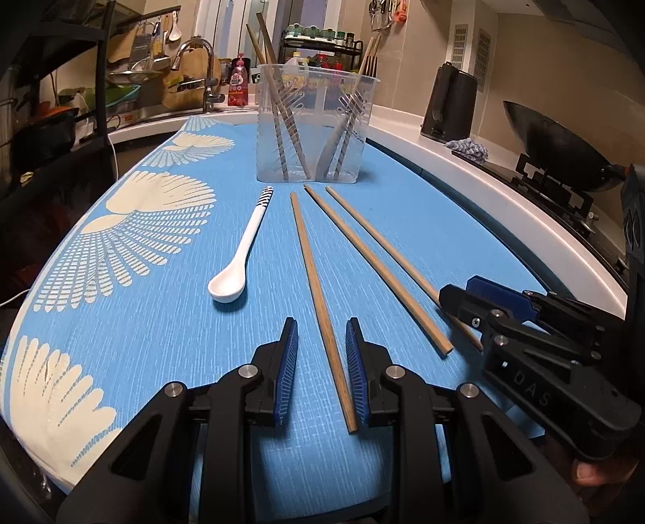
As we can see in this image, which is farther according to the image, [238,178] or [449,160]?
[449,160]

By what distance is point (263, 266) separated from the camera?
7.01 inches

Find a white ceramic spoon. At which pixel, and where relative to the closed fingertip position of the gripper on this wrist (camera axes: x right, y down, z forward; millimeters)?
(242,253), offset (-59, -42, 48)

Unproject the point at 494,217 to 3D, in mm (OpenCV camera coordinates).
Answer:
(236, -62, 278)

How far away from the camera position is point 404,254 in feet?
0.693

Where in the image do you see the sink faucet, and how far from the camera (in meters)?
(209, 78), 0.813 meters

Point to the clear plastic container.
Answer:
(315, 121)

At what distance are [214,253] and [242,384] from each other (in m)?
0.135

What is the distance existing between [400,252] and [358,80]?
0.737 ft

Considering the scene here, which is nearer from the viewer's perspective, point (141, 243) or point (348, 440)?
point (348, 440)

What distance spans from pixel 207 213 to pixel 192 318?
0.133m

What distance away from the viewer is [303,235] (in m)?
0.211

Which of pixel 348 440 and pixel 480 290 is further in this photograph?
pixel 480 290

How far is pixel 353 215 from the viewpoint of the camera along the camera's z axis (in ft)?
0.832

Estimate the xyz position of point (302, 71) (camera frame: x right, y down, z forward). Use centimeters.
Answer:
(-2.4, -22.6, 22.8)

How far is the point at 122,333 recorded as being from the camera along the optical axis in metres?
0.111

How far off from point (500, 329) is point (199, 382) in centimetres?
14.7

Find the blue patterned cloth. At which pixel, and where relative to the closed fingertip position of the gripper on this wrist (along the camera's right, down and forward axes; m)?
(404, 225), offset (0.087, -0.075, 0.124)

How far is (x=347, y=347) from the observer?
0.395ft

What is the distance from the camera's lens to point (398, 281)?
0.552 ft

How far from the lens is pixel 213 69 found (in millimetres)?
824
